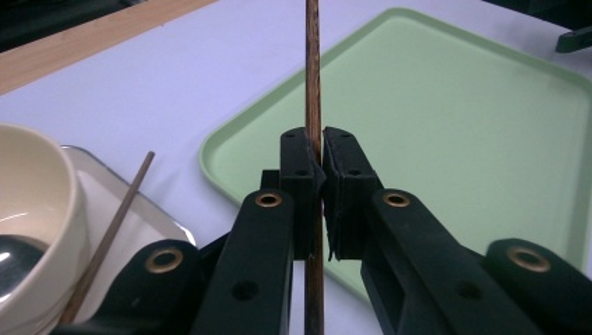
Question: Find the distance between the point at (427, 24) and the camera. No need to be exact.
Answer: From the viewpoint of this photo, the point at (427, 24) is 41cm away.

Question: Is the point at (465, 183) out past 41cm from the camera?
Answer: no

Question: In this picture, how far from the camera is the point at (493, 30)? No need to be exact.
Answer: In camera coordinates, the point at (493, 30) has a depth of 44cm.

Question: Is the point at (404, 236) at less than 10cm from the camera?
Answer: yes

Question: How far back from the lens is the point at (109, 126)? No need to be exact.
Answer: The camera is separated from the point at (109, 126) by 25cm.

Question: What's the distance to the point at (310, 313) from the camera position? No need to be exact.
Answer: Judging by eye, the point at (310, 313) is 9cm from the camera.

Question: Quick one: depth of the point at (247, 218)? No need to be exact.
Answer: The depth of the point at (247, 218) is 7cm.

